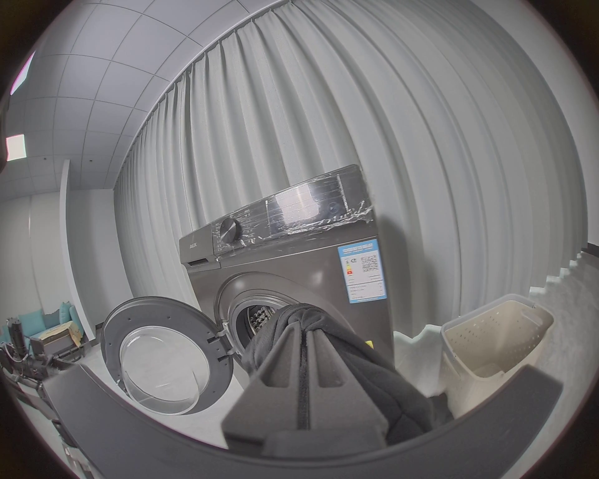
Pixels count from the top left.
(1) Work out whether the point at 308,184 or the point at 385,157 is the more distant one.
Solution: The point at 385,157 is further.
(2) Work out whether the point at 194,192 or the point at 209,266 is the more distant one.
Solution: The point at 194,192 is further.
(3) Work out whether the point at 445,251 or the point at 164,338 is the more distant one.
Solution: The point at 445,251 is further.
(4) The point at 188,223 is less than 300 centimetres from camera, true? Answer yes or no.
Solution: Yes.
(5) How far apart are the point at 445,251 and the point at 385,157 in real space, point to point? Use centimetres.
Solution: roughly 54.7 centimetres
(6) Using depth, how far is the point at 188,223 from the point at 194,192? Use centimetres.
Solution: About 25.7 centimetres, straight-line.
(7) The point at 164,338 is how far from the point at 209,266? Use centimetres.
Solution: roughly 27.3 centimetres
